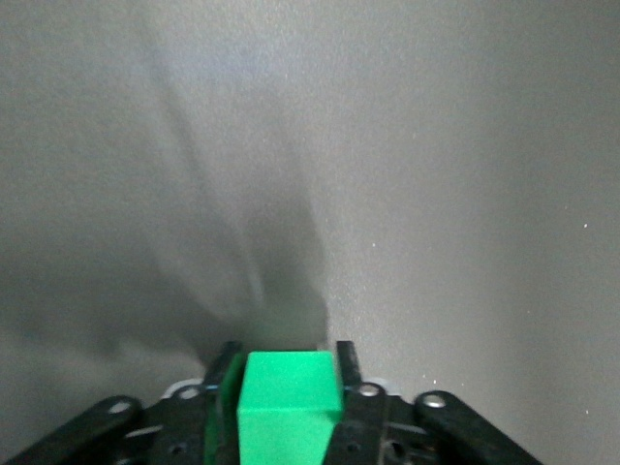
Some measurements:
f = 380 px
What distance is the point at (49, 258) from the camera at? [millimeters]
Approximately 139 mm.
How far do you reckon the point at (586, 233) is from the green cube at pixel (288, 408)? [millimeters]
Roughly 178 mm in a straight line.
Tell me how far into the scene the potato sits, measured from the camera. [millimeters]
I can't spot any potato.
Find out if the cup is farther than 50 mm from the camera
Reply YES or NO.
I'd need a view that shows the cup, and this one doesn't.
